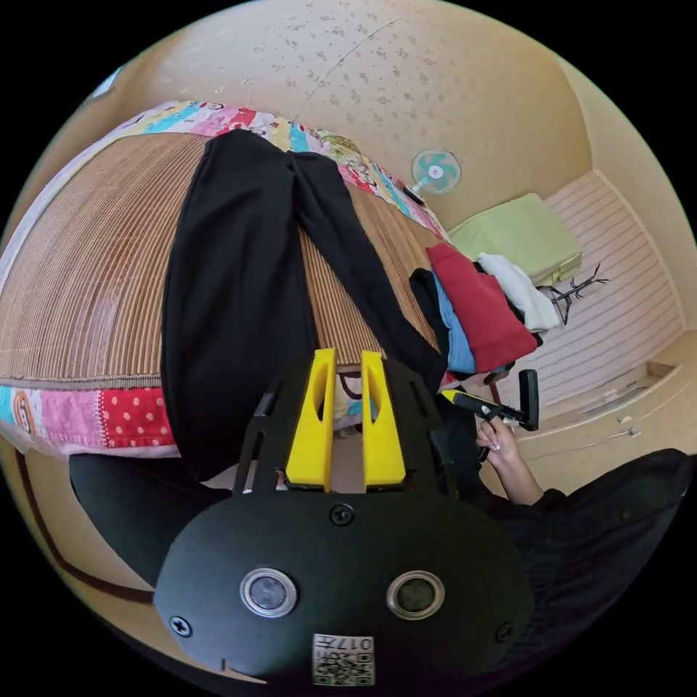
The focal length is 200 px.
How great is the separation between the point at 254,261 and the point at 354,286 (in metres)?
0.214

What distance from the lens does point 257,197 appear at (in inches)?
13.90

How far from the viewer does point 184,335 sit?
210mm

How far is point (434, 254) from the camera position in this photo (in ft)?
1.790

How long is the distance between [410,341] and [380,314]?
9.7 cm

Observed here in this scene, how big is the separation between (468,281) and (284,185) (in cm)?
56.9

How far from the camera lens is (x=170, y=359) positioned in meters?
0.192

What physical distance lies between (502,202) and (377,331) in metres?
2.873

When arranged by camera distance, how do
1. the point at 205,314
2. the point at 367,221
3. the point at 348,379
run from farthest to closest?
the point at 367,221
the point at 348,379
the point at 205,314

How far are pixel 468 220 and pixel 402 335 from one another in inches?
101.46

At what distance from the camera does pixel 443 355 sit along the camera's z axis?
587 mm

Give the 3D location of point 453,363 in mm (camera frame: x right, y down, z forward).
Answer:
(293, 17, 548)

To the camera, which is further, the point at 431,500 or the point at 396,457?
the point at 396,457

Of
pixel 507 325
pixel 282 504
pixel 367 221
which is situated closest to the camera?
pixel 282 504

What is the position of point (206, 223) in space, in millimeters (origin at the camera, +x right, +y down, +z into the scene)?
(-260, -239, 264)

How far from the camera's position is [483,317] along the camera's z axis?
505mm

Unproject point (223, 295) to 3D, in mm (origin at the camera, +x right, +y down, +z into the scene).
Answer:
(-186, -90, 257)

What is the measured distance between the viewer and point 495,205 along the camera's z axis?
1.727m

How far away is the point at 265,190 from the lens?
0.368 metres

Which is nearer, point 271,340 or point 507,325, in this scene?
point 271,340

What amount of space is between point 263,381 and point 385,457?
0.234 metres

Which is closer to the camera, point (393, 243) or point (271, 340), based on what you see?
point (271, 340)

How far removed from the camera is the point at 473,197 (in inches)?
64.24
